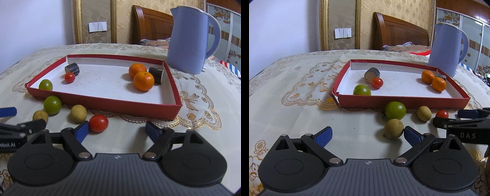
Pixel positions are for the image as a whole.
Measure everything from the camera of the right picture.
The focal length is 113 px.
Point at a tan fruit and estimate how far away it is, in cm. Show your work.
Position in the image: (394, 128)
Endpoints: (391, 139), (396, 118)
Span in pixels = √((396 - 391)² + (139 - 118)²) = 22 px
Actual span ≈ 3.0 cm
Depth = focal length · actual span / span in pixels = 113 · 3.0 / 22 = 15.4 cm
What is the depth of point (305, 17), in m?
0.608
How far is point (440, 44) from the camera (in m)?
0.360
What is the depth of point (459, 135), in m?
0.110
